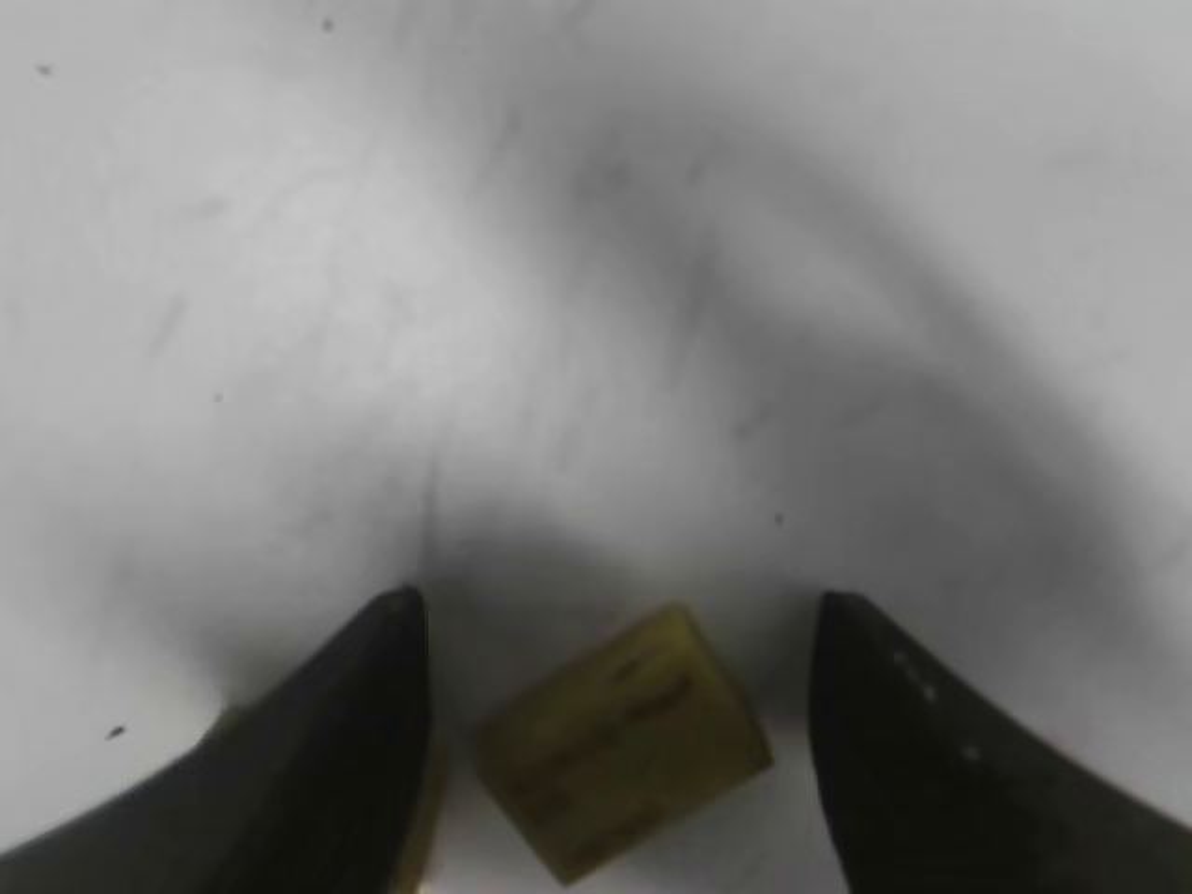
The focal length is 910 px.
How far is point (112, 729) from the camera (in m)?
0.123
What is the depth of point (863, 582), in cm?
12.1
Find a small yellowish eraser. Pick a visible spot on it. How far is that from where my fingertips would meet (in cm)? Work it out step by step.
Where the fingertips would meet: at (616, 685), depth ~ 12.0 cm
Small yellowish eraser: at (623, 764), depth ~ 11.6 cm
Forward = object depth - fingertip depth = 11.6 - 12.0 = -0.4 cm
Right of the fingertips ~ 0.1 cm
Down from the fingertips ~ 0.9 cm
Distance = sqrt(forward**2 + right**2 + down**2) = sqrt((-0.4)**2 + 0.1**2 + 0.9**2) = 1.0 cm
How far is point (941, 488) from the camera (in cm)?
11.8
